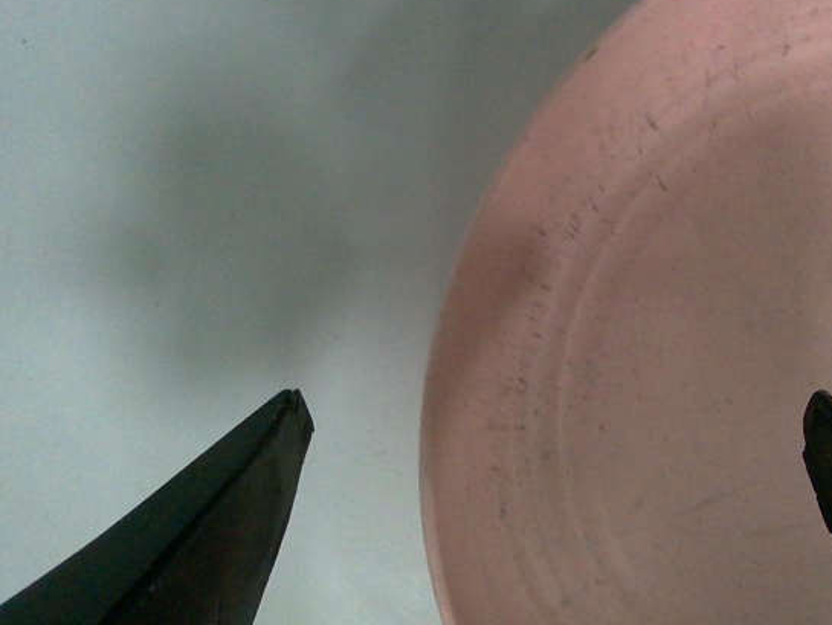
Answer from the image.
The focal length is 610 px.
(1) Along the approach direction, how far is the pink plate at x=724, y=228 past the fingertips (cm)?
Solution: Approx. 5.6 cm.
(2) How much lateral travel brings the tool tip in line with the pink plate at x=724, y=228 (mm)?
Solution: 49 mm right.
